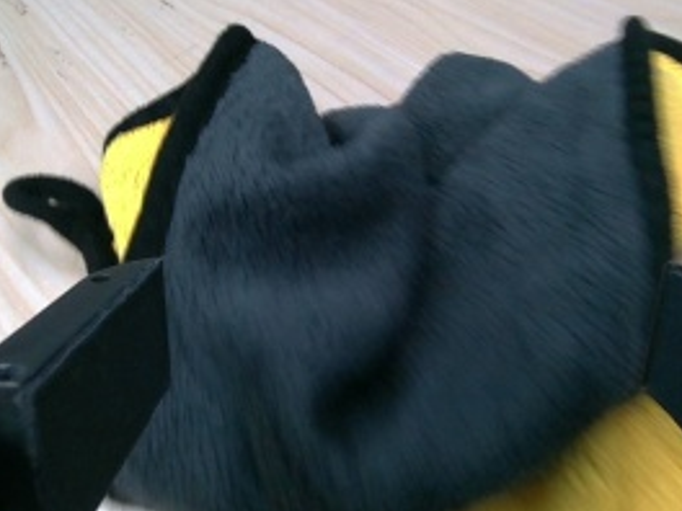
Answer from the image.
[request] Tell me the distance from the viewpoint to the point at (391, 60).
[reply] It's roughly 244 mm from the lens.
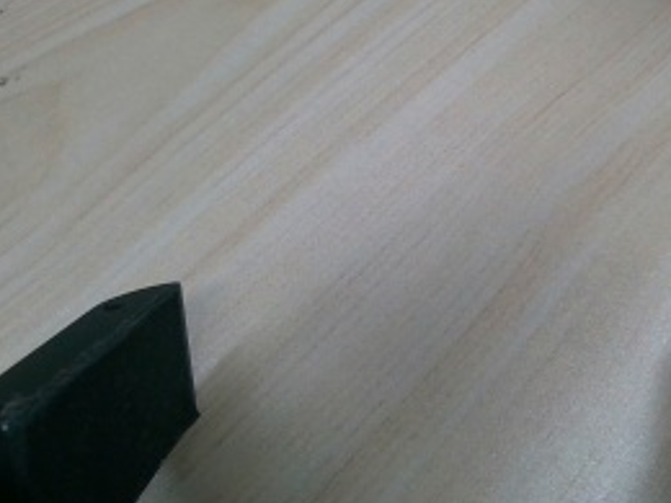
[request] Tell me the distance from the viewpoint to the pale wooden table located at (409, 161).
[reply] It's roughly 122 mm from the lens.
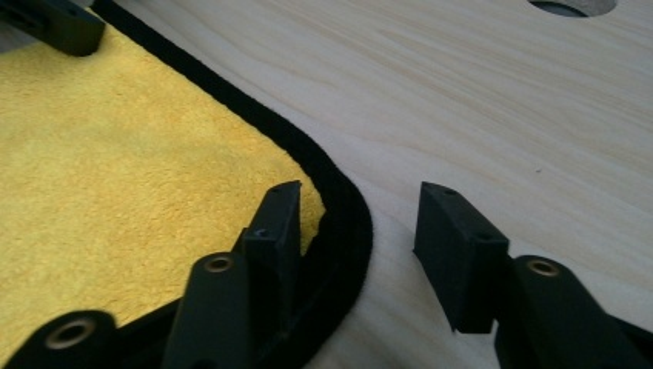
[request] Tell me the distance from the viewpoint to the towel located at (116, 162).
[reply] It's roughly 125 mm from the lens.
